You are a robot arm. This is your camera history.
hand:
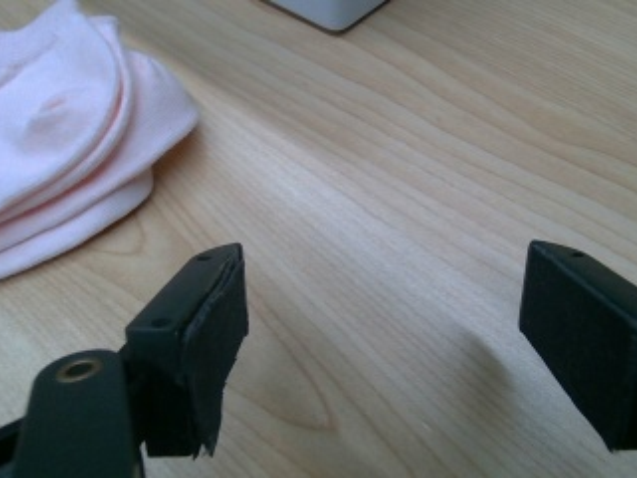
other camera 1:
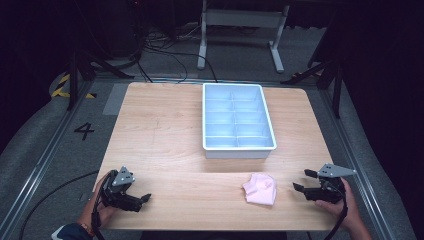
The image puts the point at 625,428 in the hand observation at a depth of 63 millimeters.
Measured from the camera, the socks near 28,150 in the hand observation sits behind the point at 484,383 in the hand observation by 23 millimeters.
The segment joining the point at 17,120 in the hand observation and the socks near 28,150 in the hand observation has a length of 17 millimeters.
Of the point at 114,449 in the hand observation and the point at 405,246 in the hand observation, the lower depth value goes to the point at 114,449 in the hand observation.
